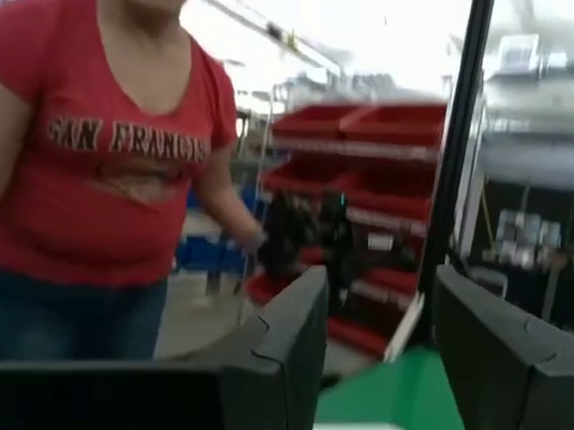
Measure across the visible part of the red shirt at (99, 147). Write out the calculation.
Actual size ~ 41.6 cm
Edges: (99, 30), (99, 284)
Size in the image = 284 - 30 = 254 px
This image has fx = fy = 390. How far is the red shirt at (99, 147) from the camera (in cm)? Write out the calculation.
Distance from the camera = focal length * actual size / size in the image = 390 * 41.6 / 254 = 63.9 cm
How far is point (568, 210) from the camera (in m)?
3.68
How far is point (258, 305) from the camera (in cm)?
219.6
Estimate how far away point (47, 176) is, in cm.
58.9
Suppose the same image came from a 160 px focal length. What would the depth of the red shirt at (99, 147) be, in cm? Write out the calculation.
Distance from the camera = focal length * actual size / size in the image = 160 * 41.6 / 254 = 26.2 cm
